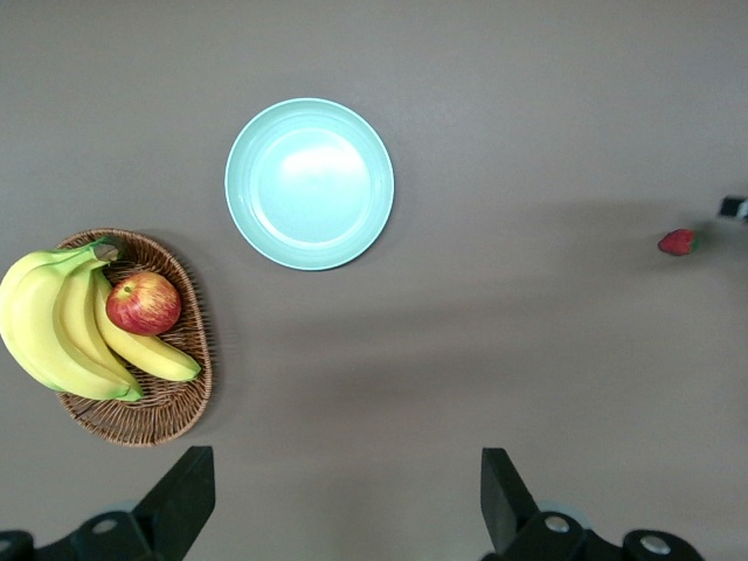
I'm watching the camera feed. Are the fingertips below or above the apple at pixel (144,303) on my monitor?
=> The fingertips appear below the apple at pixel (144,303) in the camera image.
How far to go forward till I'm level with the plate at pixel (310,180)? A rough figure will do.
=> 40 cm in the pointing direction.
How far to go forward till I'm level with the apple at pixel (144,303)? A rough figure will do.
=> 35 cm in the pointing direction.
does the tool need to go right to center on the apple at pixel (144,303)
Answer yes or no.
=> No
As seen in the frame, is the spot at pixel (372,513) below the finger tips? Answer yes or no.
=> Yes.
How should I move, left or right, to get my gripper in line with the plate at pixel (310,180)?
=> Left, I think.
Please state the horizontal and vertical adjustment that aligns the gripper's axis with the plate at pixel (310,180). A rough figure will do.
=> Go 7 cm to the left and 15 cm up.
